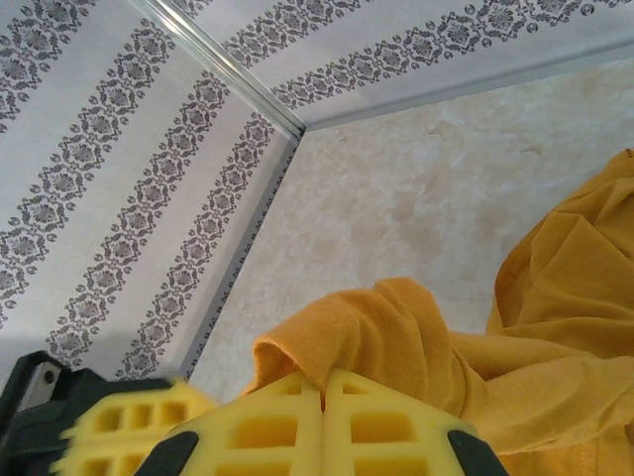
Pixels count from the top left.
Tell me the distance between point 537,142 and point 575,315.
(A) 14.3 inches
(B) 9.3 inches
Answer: B
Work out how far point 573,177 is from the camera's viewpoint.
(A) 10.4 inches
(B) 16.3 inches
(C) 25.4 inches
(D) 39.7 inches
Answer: B
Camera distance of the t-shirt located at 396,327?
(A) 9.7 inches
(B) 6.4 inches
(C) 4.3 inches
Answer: C
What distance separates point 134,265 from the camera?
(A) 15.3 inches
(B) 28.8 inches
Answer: B
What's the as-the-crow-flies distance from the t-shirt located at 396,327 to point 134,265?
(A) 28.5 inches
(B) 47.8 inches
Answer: A
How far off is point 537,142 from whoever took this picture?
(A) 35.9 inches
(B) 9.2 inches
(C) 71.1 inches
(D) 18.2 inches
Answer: D
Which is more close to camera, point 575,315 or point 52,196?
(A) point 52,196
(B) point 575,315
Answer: B
